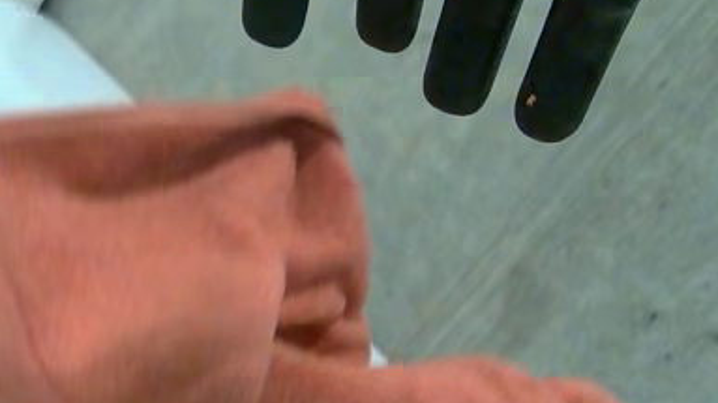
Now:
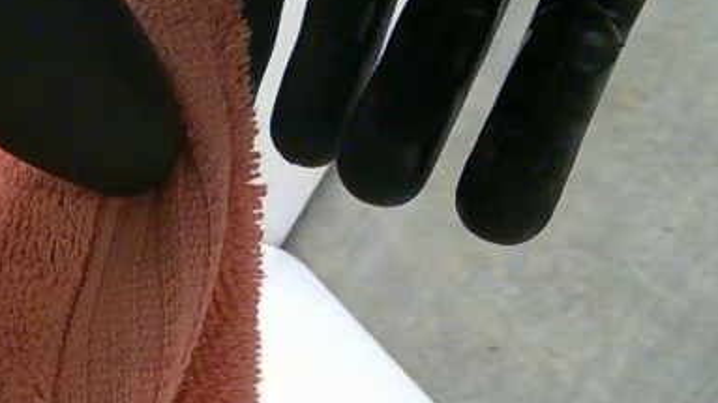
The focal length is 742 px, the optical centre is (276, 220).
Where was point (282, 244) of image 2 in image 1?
[39, 7]
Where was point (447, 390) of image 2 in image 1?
hidden
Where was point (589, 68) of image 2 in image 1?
moved
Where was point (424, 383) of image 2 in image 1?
hidden
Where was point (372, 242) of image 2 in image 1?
out of view
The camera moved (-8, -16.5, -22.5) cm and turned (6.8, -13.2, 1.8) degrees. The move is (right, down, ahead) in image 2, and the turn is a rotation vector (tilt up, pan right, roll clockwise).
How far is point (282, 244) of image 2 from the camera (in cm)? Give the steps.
In image 1: (39, 7)
Lens distortion: small
With the camera's turn undone = (39, 7) rotated by (-6.8, 13.2, -1.8) degrees = (216, 112)
Shift in y = 112 - 244 = -132 px
Pixels from centre = 112 - 220 = -108 px
Depth = (focal length · move down - pixels from centre · move ahead) / shift = (742 · (-16.5) - (-108) · (-22.5)) / (-132) = (-12243 - 2430) / (-132) = -14673 / (-132) = 111.2 cm
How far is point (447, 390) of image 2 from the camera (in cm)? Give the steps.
In image 1: hidden, so can't triangulate
Estimated depth ≈ 88.0 cm
